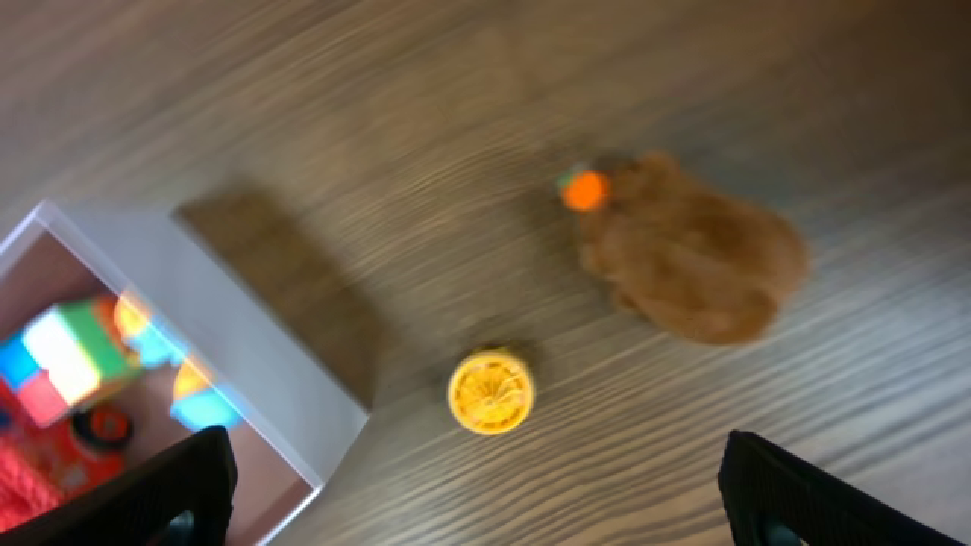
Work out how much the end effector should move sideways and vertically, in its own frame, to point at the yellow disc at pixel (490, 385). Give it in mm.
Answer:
Right: 5 mm, down: 117 mm.
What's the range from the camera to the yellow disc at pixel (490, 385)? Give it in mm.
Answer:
Around 300 mm.
